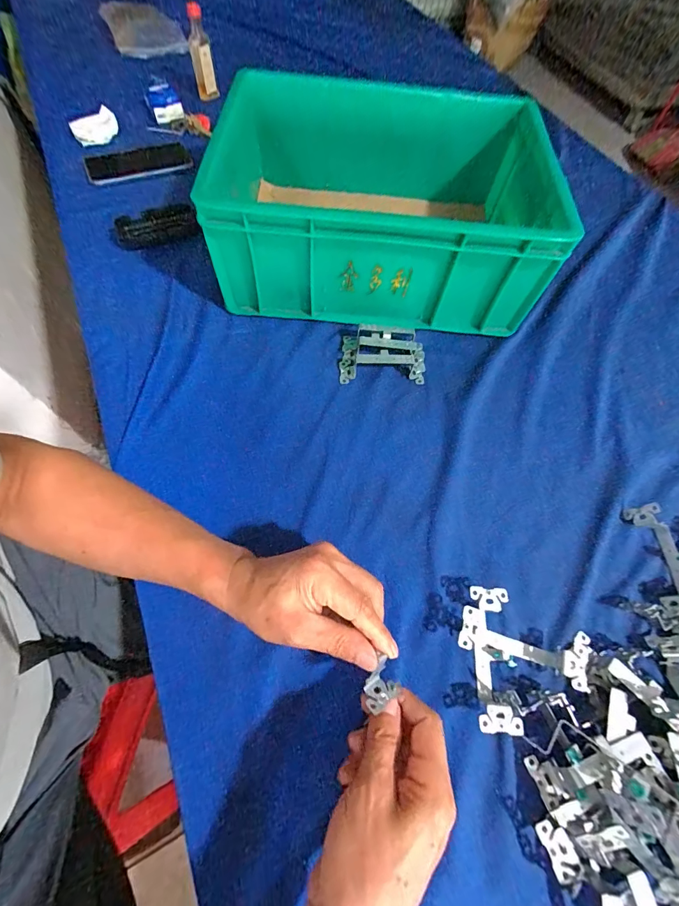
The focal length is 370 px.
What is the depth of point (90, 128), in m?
0.619
